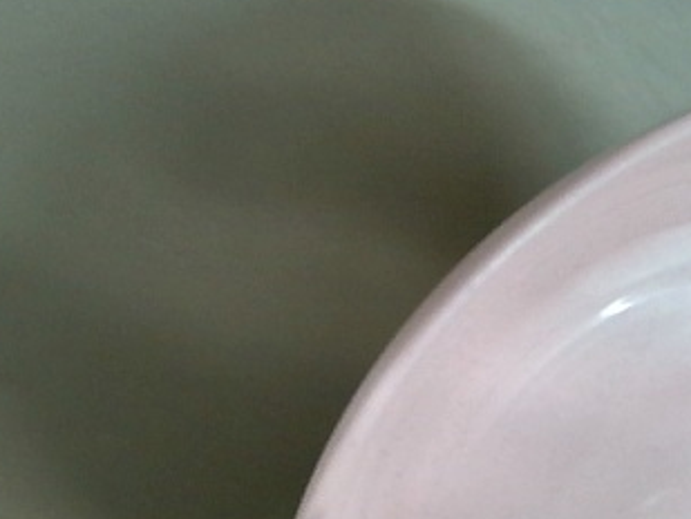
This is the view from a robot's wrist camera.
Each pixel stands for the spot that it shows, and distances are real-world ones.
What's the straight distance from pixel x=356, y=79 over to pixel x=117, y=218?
About 8.0 centimeters.
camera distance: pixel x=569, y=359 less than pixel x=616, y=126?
Yep.
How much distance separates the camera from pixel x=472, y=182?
About 27.4 centimeters.
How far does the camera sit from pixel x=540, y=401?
About 17.3 centimeters.
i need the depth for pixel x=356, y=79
About 25.8 centimeters.
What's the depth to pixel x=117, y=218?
About 25.8 centimeters.
